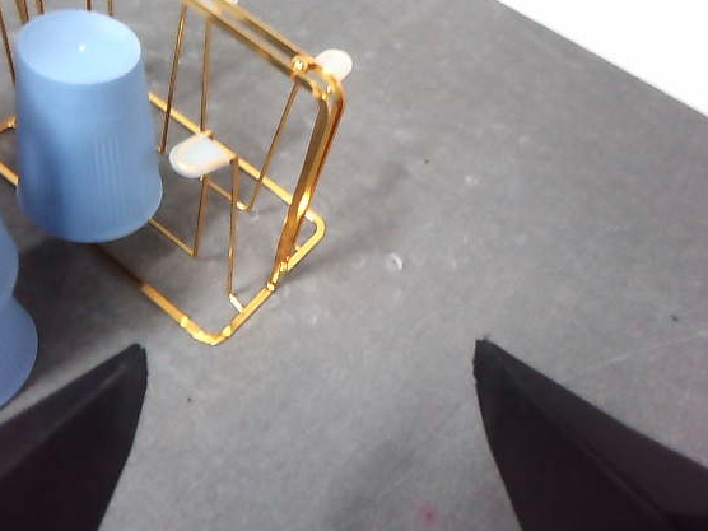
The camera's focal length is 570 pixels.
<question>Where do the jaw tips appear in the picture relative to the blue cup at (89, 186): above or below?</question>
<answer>Below</answer>
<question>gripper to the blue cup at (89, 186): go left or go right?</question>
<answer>Left</answer>
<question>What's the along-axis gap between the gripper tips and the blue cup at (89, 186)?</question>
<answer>About 18.7 centimeters</answer>
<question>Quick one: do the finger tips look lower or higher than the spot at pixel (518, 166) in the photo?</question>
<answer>Lower</answer>
